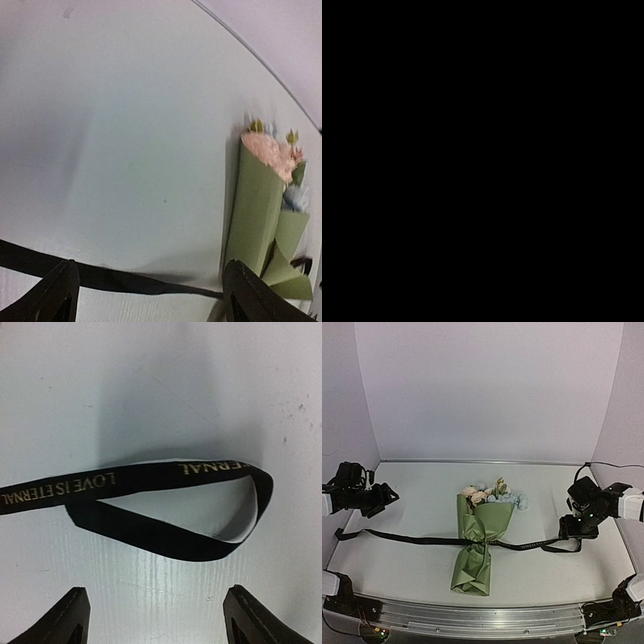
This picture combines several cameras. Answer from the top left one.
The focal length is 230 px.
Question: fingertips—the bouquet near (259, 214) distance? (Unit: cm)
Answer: Estimated at 24.7 cm.

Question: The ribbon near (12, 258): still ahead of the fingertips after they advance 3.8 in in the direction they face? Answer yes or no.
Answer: No.

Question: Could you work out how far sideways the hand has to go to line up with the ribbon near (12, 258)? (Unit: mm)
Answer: It comes to 131 mm left.

